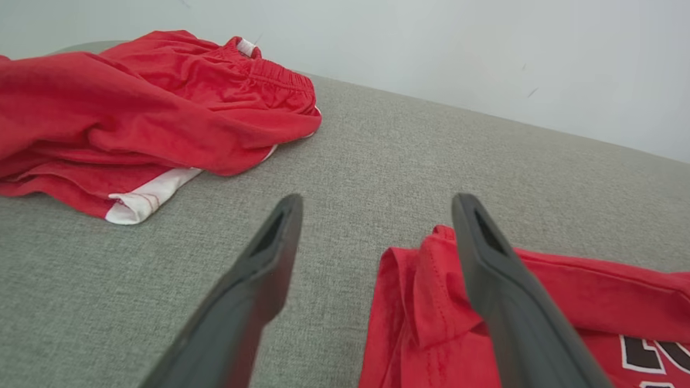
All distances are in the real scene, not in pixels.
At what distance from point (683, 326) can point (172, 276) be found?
26.9cm

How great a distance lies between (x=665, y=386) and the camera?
0.592 ft

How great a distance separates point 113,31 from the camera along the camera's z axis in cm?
56.5

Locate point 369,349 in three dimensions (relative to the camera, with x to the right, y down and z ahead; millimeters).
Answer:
(11, 70, 175)

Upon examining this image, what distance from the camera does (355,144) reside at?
0.296 metres

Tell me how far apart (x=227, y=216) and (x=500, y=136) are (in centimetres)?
27.8

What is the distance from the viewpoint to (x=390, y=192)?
25.6cm

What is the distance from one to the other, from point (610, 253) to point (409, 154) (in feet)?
0.520

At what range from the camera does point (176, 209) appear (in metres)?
0.215

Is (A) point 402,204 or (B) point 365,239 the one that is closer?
(B) point 365,239

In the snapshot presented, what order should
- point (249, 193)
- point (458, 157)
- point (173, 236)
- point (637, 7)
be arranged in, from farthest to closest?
point (637, 7) > point (458, 157) > point (249, 193) > point (173, 236)

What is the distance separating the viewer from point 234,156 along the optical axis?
0.233 meters

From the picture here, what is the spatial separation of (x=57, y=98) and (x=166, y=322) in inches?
5.41

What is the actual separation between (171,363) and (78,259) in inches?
6.22

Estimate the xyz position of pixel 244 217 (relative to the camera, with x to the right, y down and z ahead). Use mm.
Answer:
(-56, 13, 219)

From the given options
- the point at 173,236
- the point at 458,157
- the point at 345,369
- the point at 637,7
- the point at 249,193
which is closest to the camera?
the point at 345,369

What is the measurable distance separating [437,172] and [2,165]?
26.2 cm

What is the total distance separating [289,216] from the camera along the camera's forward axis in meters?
0.094

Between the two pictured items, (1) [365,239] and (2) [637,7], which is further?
(2) [637,7]

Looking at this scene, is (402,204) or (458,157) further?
(458,157)

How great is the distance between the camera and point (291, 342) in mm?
174

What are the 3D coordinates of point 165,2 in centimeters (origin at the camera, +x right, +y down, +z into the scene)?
(-25.8, -27.5, 53.7)

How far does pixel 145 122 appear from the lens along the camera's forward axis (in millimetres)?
215
